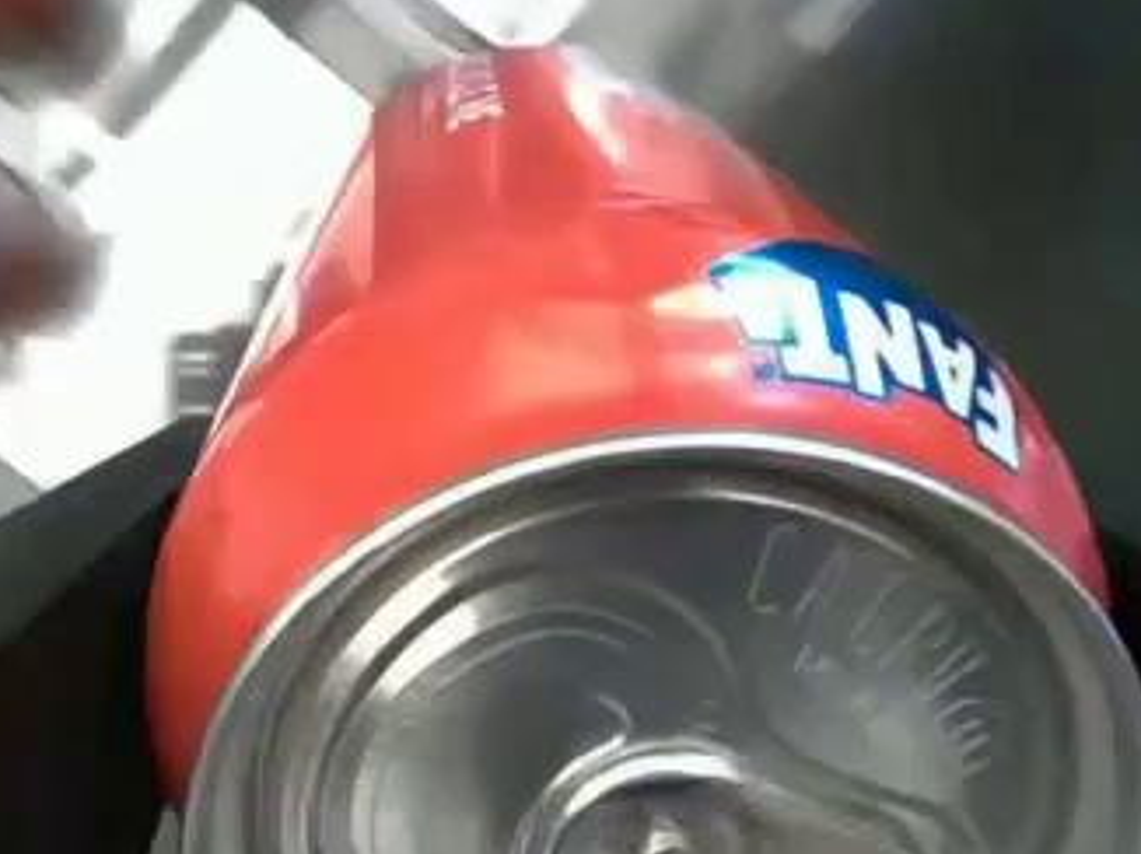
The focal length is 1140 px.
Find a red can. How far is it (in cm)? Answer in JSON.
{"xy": [645, 477], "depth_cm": 6.2}
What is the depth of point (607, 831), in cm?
6.6
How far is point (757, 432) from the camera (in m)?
0.061
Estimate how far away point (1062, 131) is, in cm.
37.5
